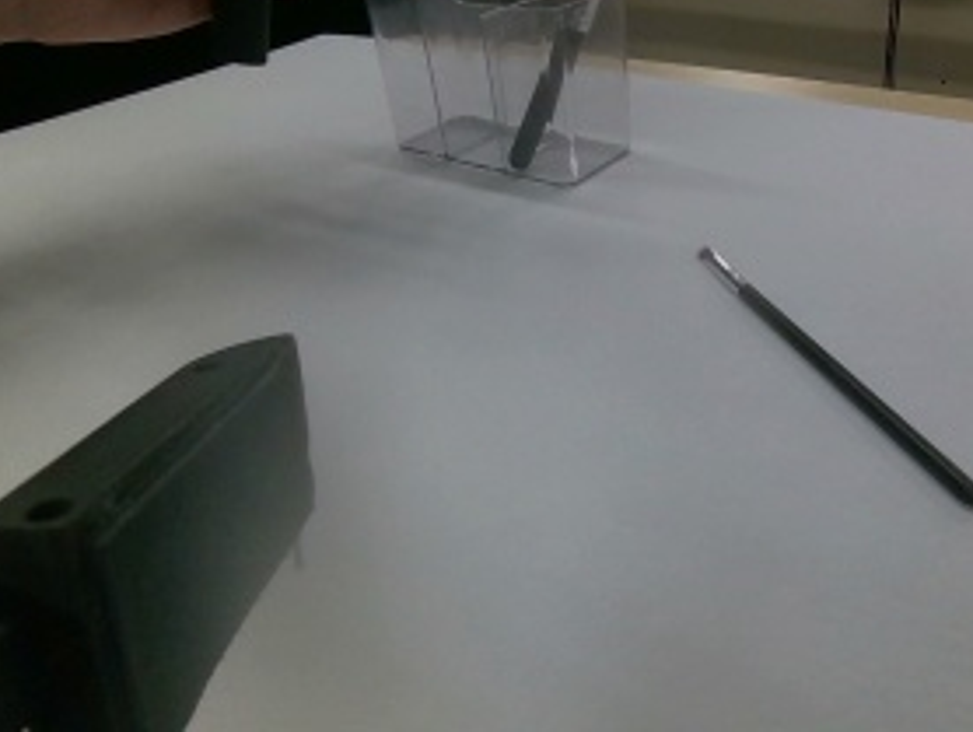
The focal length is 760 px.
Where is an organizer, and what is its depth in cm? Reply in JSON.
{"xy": [477, 8], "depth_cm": 34.4}
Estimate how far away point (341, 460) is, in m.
0.23
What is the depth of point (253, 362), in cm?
8.1
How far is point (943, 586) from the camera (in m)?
0.17
